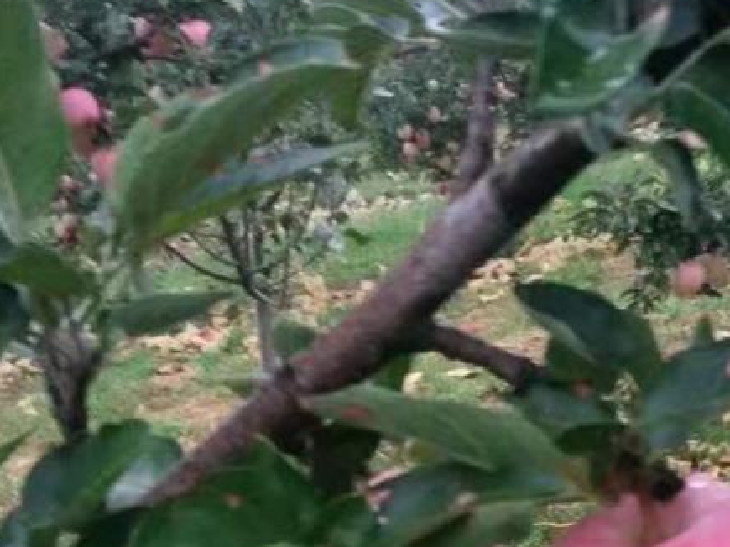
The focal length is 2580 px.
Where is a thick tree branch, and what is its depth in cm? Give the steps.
Location: (396, 297)
Endpoints: (153, 502), (579, 136)
Apparent span = √((579 − 153)² + (502 − 136)²) = 562 px
True span ≈ 15.8 cm
Distance = focal length × true span ÷ apparent span = 2580 × 15.8 ÷ 562 = 72.5 cm
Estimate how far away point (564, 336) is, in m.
0.752
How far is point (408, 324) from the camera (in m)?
0.730
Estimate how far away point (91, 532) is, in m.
0.744
